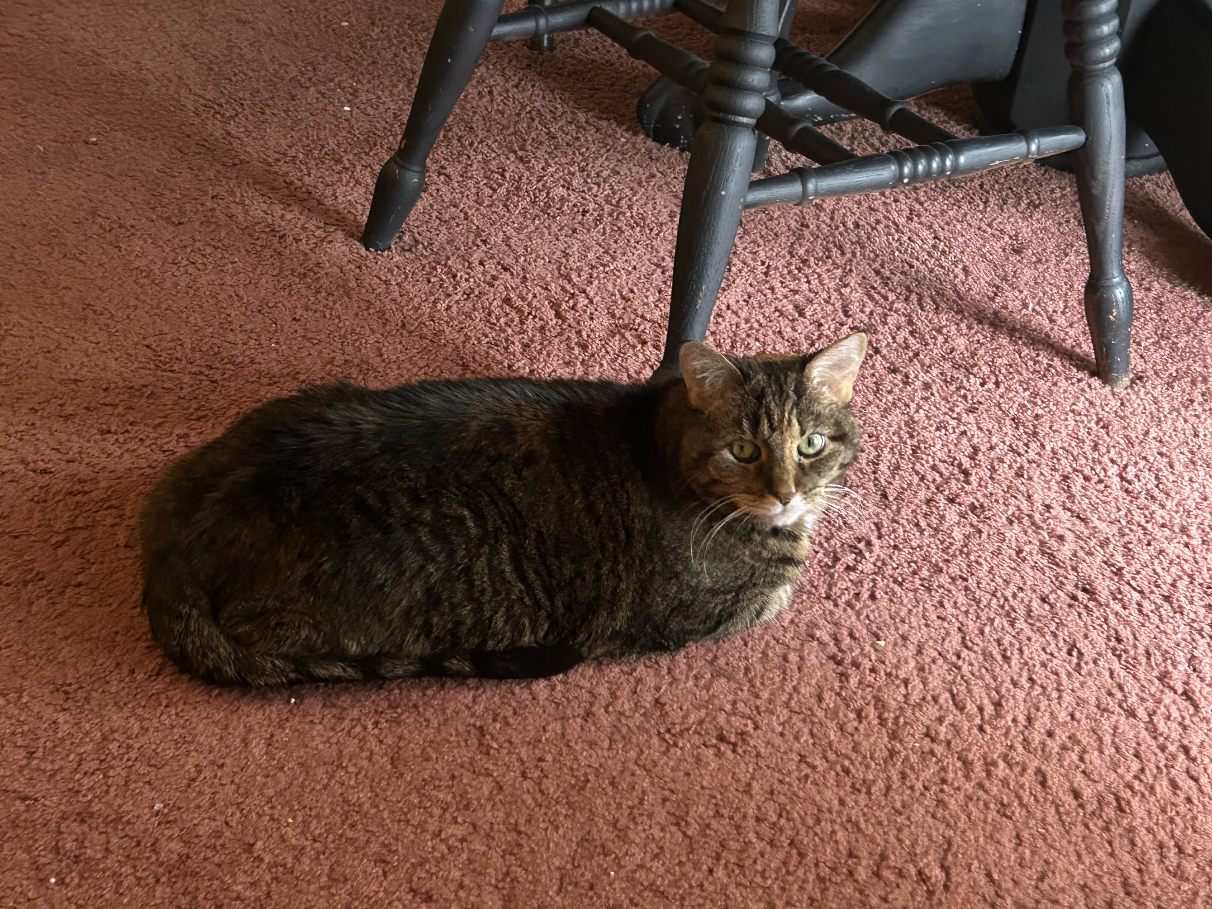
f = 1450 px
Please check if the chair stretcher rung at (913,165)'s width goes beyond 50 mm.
No.

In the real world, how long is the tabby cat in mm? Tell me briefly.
Roughly 430 mm at its longest.

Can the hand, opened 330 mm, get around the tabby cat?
Yes.

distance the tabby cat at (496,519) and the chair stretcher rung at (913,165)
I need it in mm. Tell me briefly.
Just about 393 mm.

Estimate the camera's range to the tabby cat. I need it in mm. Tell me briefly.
867 mm from the camera.

